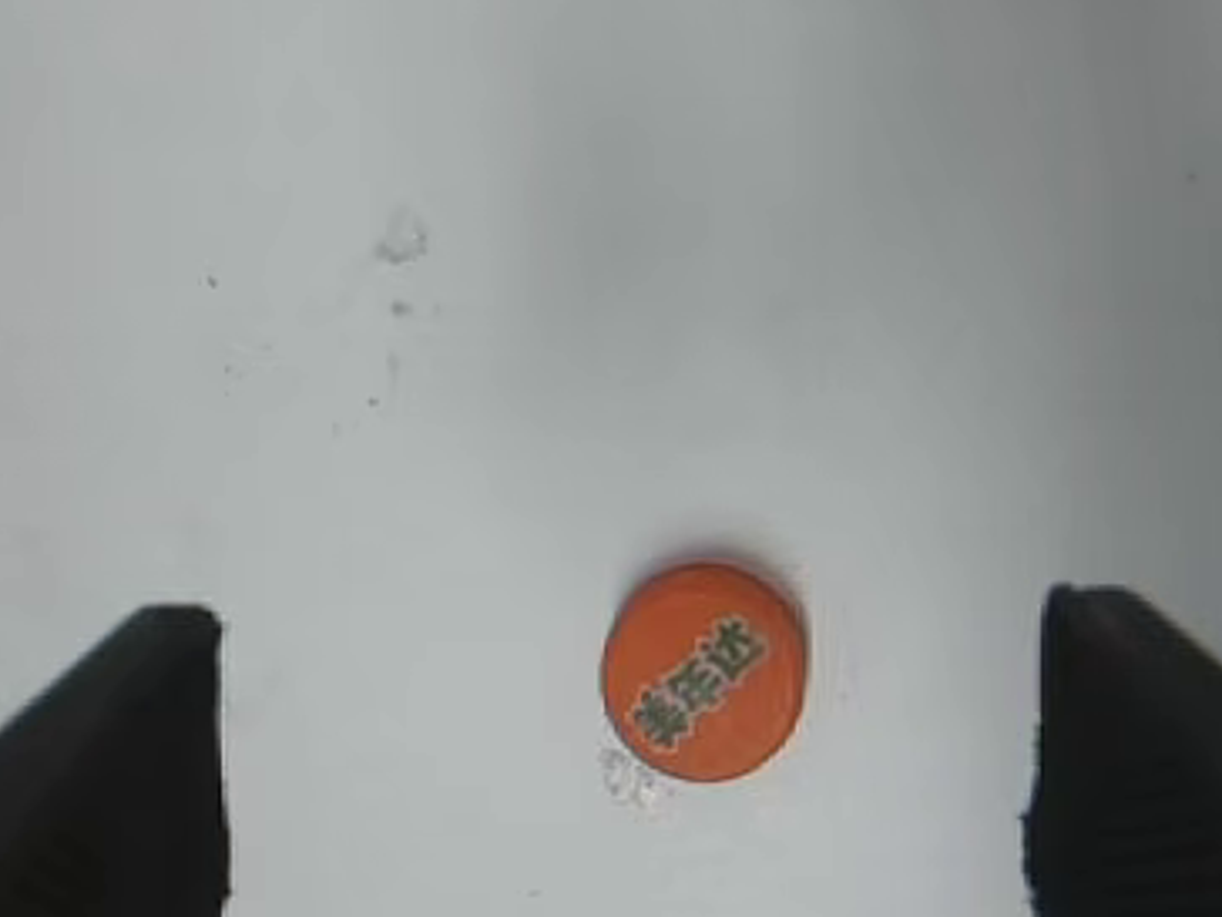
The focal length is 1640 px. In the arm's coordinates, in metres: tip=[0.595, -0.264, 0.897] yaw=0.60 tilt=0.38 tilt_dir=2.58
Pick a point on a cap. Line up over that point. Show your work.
Cap: pixel (699, 670)
Spot straight below the gripper: (742, 495)
Gap right in the picture ≈ -0.005 m
Gap up in the picture ≈ -0.022 m
Picture right, in the arm's axes = (cos(yaw), sin(yaw)) = (cos(0.60), sin(0.60)) = (0.825, 0.565)
Picture up, in the arm's axes = (-sin(yaw), cos(yaw)) = (-0.565, 0.825)
Move = gap right × picture right + gap up × picture up = -0.005 × (0.825, 0.565) + (-0.022) × (-0.565, 0.825) = (0.008, -0.021) m
New position = tip + move = (0.595, -0.264) + (0.008, -0.021) = (0.603, -0.285) m
Length of the move = √(0.008² + (-0.021)²) = 0.022 m
Lined up before the move (within 0.02 m)? 0.022 ≥ 0.02, so no
